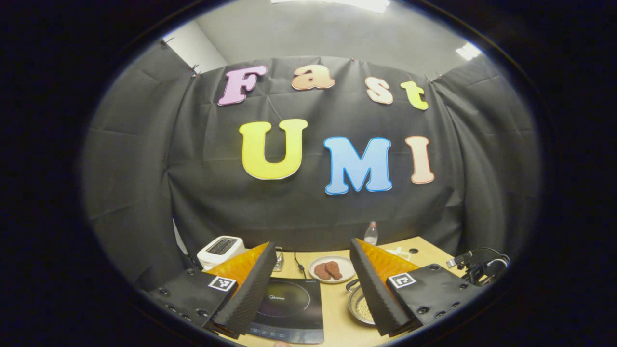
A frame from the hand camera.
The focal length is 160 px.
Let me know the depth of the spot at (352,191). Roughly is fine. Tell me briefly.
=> 74 centimetres.
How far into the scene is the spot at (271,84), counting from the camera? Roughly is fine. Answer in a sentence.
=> Its depth is about 77 centimetres.
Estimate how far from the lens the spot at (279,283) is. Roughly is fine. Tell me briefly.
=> Looks like 43 centimetres.
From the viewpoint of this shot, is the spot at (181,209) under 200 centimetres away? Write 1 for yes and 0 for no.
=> 1
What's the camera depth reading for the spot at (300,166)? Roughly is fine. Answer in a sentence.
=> The depth is 74 centimetres.
